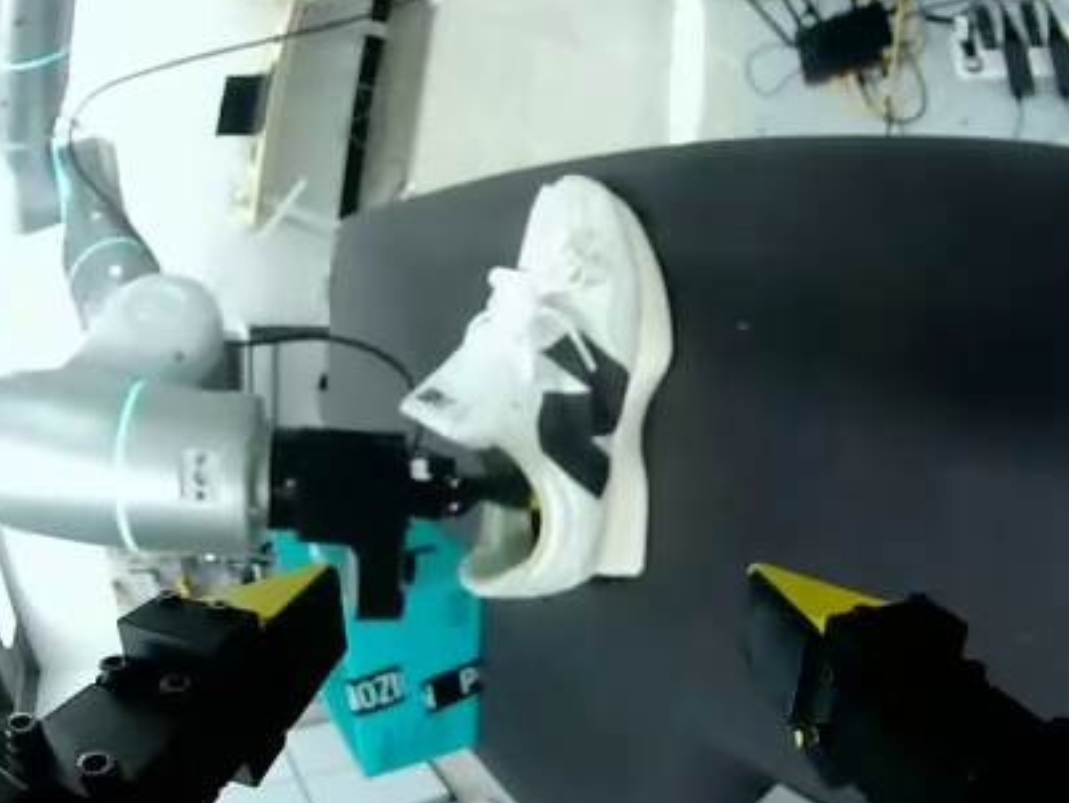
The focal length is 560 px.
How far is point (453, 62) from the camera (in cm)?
227.7
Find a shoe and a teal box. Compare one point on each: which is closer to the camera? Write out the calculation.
Shoe: pixel (551, 378), depth ≈ 34.6 cm
Teal box: pixel (402, 689), depth ≈ 52.2 cm
Depths: 34.6 < 52.2
Closer: shoe
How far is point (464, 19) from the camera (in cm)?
220.8
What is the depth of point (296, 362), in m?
3.100
